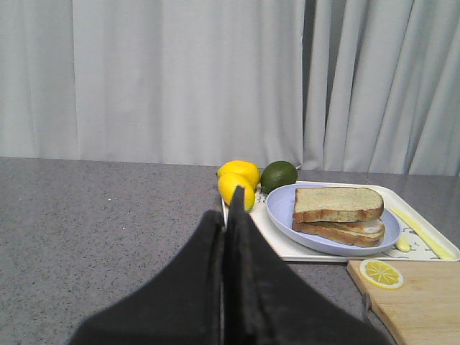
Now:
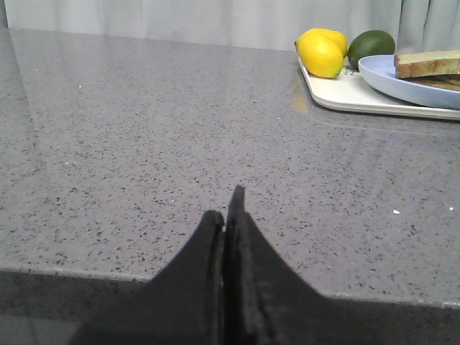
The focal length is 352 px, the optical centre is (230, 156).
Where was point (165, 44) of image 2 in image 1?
[100, 167]
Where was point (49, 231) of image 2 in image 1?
out of view
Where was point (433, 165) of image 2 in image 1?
hidden
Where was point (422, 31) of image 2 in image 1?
[322, 148]
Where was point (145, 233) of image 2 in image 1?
out of view
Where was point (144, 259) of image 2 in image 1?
out of view
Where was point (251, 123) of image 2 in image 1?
hidden
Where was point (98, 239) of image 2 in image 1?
out of view
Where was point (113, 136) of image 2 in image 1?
[48, 329]
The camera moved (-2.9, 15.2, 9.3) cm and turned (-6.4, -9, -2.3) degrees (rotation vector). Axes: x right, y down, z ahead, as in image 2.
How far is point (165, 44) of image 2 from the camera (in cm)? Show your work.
In image 1: (100, 167)
Lens distortion: small
With the camera's turn undone = (100, 167) rotated by (6.4, 9, 2.3) degrees = (160, 124)
Disparity in y = 124 − 44 = 80 px
Pixels from centre = 124 − 156 = -32 px
Depth = (focal length × move down − pixels from centre × move ahead) ÷ disparity = (352 × 15.2 − (-32) × 9.3) ÷ 80 = (5350.4 − (-297.6)) ÷ 80 = 5648 ÷ 80 = 70.6 cm
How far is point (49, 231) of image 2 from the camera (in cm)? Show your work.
In image 1: out of view, so can't triangulate
Depth by eye ≈ 21.3 cm
